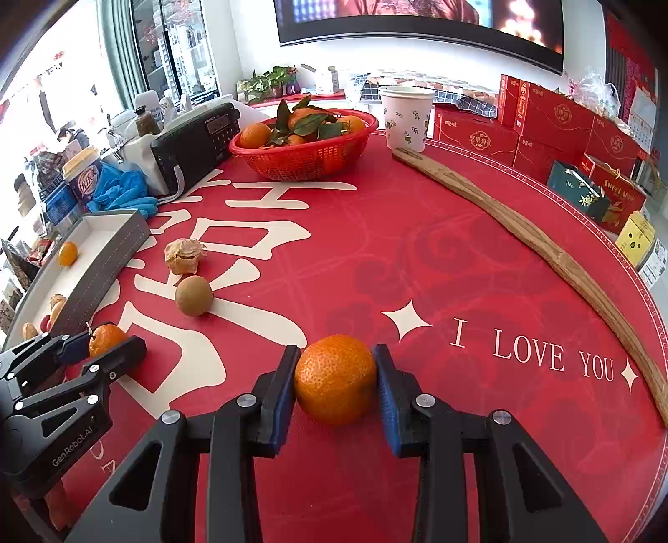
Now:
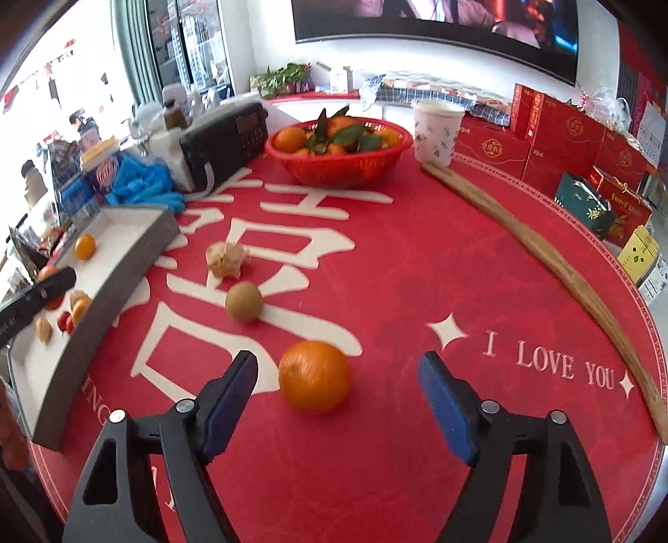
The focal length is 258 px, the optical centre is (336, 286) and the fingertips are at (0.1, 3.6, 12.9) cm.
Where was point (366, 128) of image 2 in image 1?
[329, 117]
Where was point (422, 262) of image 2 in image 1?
[383, 246]
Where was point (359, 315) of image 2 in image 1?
[308, 305]
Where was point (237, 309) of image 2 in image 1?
[183, 302]
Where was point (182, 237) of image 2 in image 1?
[152, 238]
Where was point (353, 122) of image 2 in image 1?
[316, 112]
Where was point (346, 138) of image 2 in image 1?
[307, 128]
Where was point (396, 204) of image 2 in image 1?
[361, 191]
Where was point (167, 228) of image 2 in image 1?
[137, 231]
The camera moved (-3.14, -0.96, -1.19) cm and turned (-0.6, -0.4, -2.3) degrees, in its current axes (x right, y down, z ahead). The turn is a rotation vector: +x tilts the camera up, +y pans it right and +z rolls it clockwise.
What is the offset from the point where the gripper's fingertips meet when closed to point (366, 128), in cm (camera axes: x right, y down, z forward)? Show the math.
In image 1: (329, 117)
Lens distortion: too large to triangulate
Depth by eye ≈ 22.2 cm
Right of the camera ≈ 3.0 cm
Down from the camera ≈ -15.7 cm
From the fingertips = (right, down, depth) − fingertips = (3.0, -15.7, 22.2) − (0.1, 3.6, 12.9) = (2.9, -19.3, 9.3) cm
Would the fingertips close on that exact spot? no
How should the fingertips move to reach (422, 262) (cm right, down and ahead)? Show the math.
In image 1: (383, 246)
Lens distortion: too large to triangulate
Depth by eye ≈ 19.2 cm
Right of the camera ≈ 6.7 cm
Down from the camera ≈ -1.9 cm
From the fingertips = (right, down, depth) − fingertips = (6.7, -1.9, 19.2) − (0.1, 3.6, 12.9) = (6.6, -5.5, 6.3) cm
Would the fingertips close on that exact spot? no
